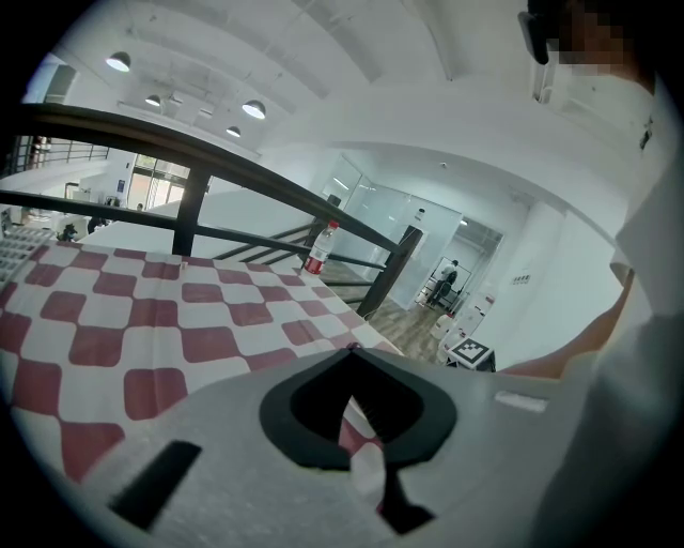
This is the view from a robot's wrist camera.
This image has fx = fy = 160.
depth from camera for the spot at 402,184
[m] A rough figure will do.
3.67
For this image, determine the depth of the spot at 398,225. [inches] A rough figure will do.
149
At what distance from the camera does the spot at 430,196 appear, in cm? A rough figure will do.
332
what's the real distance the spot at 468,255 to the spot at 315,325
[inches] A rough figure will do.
213
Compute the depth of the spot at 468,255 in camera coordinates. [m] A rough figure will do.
4.20
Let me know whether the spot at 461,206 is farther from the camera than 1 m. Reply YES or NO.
YES
